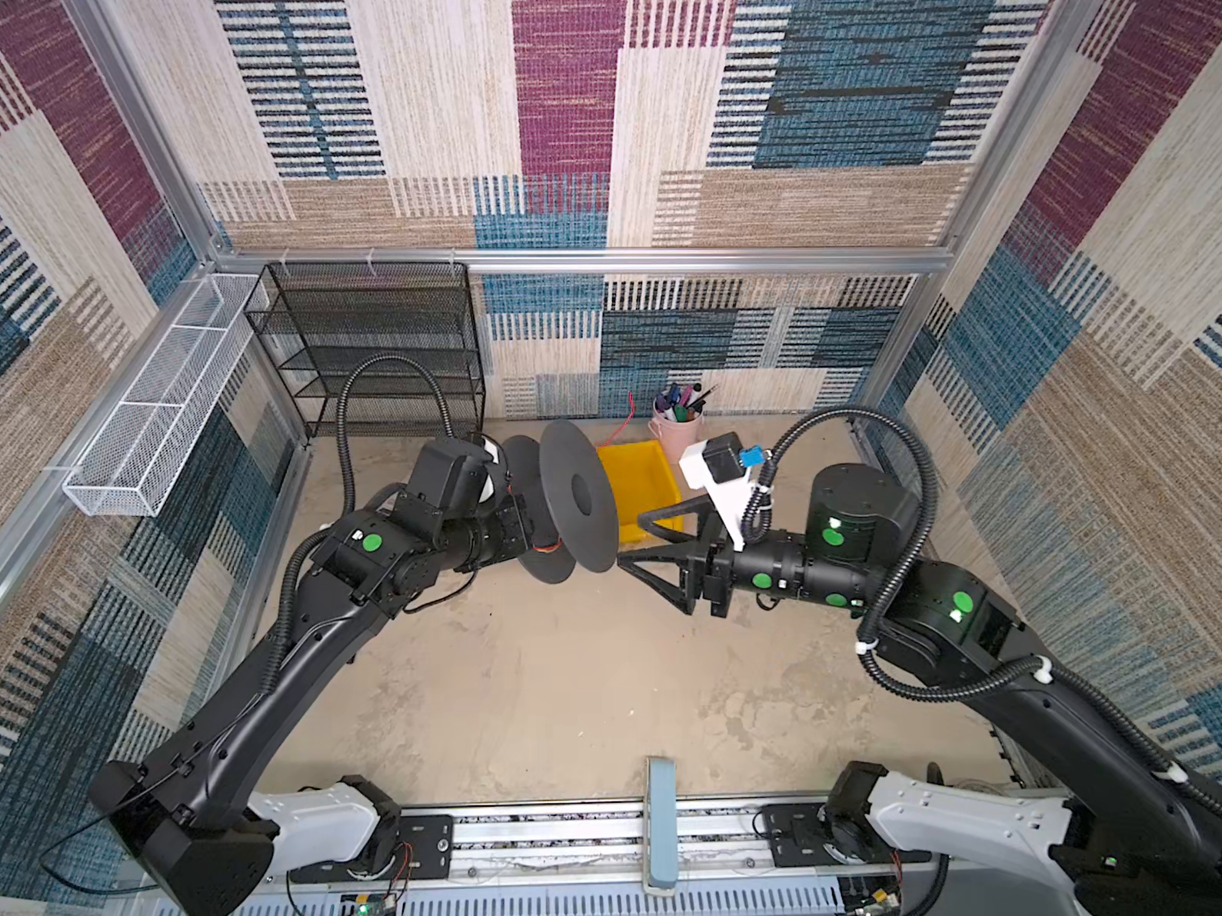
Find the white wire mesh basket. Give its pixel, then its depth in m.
(131, 464), 0.715 m
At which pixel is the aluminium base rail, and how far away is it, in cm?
(575, 862), 73.6 cm
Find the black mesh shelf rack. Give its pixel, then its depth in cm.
(371, 342), 112.2 cm
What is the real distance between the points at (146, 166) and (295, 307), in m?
0.278
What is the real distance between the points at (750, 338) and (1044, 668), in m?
0.844
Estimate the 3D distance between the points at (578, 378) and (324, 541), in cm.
80.5
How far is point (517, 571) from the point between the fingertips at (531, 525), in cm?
6.2
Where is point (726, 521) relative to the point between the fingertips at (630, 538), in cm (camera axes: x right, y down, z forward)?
7.1, -2.2, -7.4
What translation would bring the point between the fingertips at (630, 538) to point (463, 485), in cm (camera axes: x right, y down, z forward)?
-15.3, -5.1, -3.8
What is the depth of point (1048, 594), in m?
0.804
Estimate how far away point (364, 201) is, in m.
0.905
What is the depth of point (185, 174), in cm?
86.2
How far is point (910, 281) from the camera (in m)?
1.051
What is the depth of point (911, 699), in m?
0.414
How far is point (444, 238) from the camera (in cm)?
96.0
